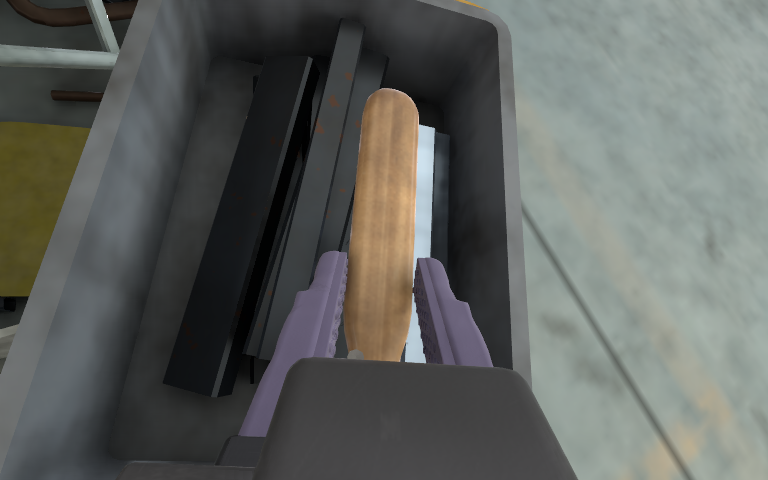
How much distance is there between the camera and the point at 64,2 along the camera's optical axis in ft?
3.38

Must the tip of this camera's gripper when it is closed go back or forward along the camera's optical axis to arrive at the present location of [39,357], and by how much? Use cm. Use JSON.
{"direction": "forward", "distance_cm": 2.4}

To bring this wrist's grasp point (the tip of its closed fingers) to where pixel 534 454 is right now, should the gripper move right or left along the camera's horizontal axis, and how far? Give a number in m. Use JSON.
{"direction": "right", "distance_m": 0.016}

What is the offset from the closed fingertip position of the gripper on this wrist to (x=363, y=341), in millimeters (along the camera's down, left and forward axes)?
(28, 7, -13)

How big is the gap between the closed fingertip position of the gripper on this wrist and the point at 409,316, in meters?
0.02

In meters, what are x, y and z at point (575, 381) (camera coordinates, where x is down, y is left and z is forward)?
(0.404, -0.546, 1.073)

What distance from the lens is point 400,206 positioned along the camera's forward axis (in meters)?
0.18

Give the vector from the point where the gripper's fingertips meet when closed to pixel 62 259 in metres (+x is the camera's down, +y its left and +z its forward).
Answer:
(-0.003, 0.176, 0.040)

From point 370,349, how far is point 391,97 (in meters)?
0.13

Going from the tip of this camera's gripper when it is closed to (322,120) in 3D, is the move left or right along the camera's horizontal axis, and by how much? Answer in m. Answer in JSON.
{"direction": "left", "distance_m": 0.049}

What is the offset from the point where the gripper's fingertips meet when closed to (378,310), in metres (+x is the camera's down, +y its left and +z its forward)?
(0.016, 0.001, -0.007)

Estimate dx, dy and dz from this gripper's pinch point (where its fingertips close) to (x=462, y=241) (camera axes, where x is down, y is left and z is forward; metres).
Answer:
(-0.013, -0.077, 0.194)

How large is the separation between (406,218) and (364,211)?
20mm

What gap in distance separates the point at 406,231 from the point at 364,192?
0.089 ft

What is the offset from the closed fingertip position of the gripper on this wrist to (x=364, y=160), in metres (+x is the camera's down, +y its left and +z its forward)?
(-0.053, 0.008, 0.016)

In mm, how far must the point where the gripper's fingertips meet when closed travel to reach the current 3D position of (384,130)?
74

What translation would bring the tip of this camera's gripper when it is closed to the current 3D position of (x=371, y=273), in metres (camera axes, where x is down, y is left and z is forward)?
(0.001, 0.004, -0.003)

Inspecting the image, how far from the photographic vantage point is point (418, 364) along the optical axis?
0.161ft

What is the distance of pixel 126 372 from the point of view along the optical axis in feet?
0.99

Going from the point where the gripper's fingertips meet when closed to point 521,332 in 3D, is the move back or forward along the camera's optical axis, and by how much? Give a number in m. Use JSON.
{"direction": "forward", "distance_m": 0.097}
